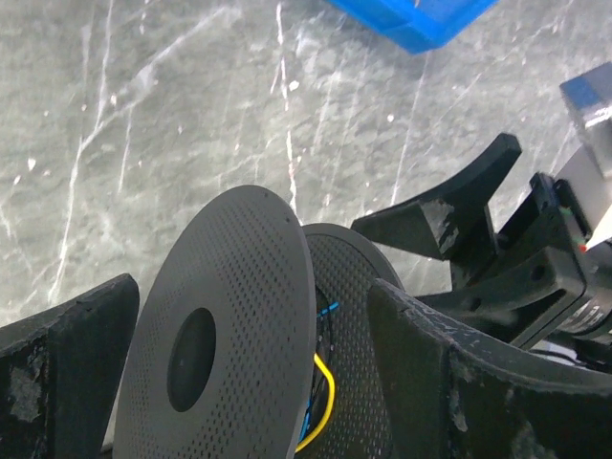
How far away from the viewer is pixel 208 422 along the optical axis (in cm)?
15.9

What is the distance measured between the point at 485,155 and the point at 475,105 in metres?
0.233

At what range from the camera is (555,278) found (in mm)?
181

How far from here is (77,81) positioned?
0.832 ft

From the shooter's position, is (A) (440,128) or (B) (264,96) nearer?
(B) (264,96)

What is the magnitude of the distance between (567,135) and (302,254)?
579 millimetres

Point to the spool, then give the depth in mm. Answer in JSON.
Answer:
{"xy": [228, 325], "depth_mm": 173}

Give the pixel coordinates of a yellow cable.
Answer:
(332,390)

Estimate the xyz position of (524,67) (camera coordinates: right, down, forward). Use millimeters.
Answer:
(260, -194, 518)

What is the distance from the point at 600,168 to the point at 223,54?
0.246 metres

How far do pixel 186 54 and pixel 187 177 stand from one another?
0.089 metres

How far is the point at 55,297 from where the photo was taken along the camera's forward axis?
263 mm

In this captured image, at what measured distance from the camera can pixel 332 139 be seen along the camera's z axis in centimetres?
37.3

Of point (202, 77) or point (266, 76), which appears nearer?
point (202, 77)

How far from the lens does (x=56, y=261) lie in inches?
10.25

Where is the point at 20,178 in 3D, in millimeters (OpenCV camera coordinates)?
(-180, -32, 243)

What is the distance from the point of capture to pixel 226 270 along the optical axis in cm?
18.8

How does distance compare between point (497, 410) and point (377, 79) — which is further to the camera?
point (377, 79)

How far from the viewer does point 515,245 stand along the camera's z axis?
0.245 metres
